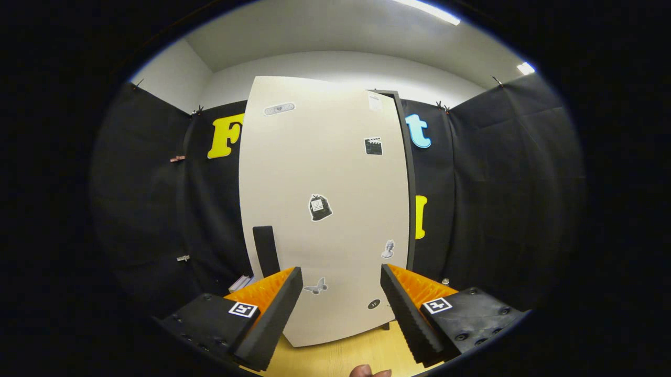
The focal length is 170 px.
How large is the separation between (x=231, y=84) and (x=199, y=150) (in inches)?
27.70

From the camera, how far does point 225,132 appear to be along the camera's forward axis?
2.782 ft

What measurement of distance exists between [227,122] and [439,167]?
4.530ft

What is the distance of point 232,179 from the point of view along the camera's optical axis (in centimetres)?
83.0

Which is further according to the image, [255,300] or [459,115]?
[459,115]

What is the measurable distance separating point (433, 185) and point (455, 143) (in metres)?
0.392

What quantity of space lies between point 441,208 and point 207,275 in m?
1.533

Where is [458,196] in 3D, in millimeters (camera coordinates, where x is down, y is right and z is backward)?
(5, 740, -892)

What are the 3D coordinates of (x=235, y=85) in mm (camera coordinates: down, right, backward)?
(-1011, -839, -891)

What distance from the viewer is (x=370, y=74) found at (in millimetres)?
924

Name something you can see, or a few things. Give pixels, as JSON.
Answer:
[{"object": "tall cream shoe cabinet door", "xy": [325, 209]}, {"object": "light wooden floor", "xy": [341, 358]}, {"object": "black upright handle", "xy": [265, 250]}]

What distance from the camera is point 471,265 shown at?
29.73 inches

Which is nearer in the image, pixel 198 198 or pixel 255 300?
pixel 255 300

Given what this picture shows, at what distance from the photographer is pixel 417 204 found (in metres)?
0.881

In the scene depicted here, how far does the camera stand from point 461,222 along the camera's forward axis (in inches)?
33.88

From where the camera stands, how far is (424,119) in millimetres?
906

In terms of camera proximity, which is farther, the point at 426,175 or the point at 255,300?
the point at 426,175

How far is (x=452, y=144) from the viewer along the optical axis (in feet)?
3.019
